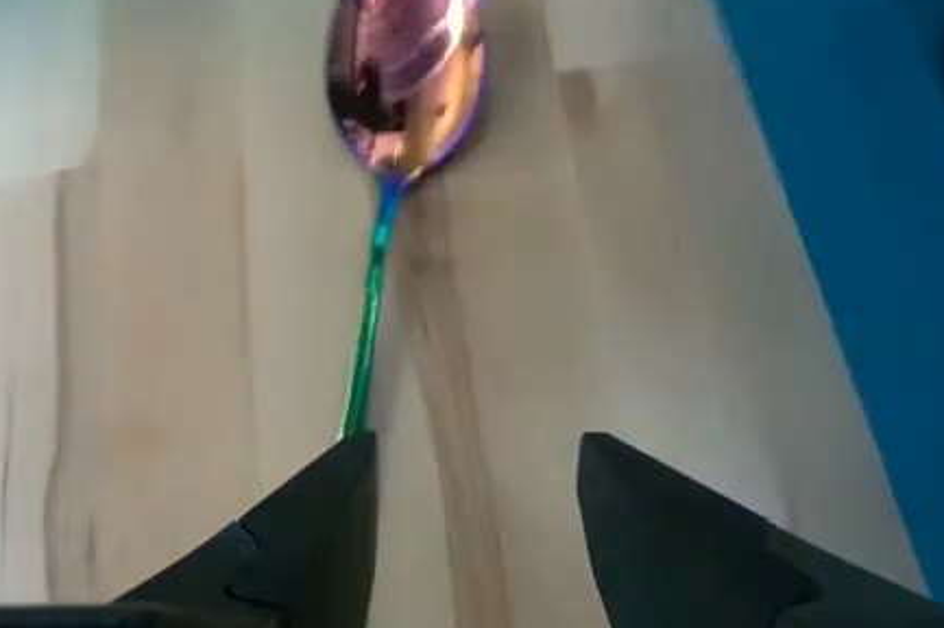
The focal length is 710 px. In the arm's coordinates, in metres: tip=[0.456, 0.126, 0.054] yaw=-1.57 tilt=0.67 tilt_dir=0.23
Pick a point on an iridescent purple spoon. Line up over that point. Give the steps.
Iridescent purple spoon: pixel (408, 73)
Where the gripper would land: (505, 492)
Error right in the image ~ -0.018 m
Error up in the image ~ 0.098 m
Image right, in the arm's axes = (cos(yaw), sin(yaw)) = (cos(-1.57), sin(-1.57)) = (0.001, -1.000)
Image up, in the arm's axes = (-sin(yaw), cos(yaw)) = (1.000, 0.001)
Move = error right * image right + error up * image up = -0.018 * (0.001, -1.000) + 0.098 * (1.000, 0.001) = (0.098, 0.018) m
Target = tip + move = (0.456, 0.126) + (0.098, 0.018) = (0.554, 0.144) m
Distance to move = sqrt(0.098**2 + 0.018**2) = 0.100 m
Lined up before moving (within 0.02 m)? 0.100 >= 0.02, so no
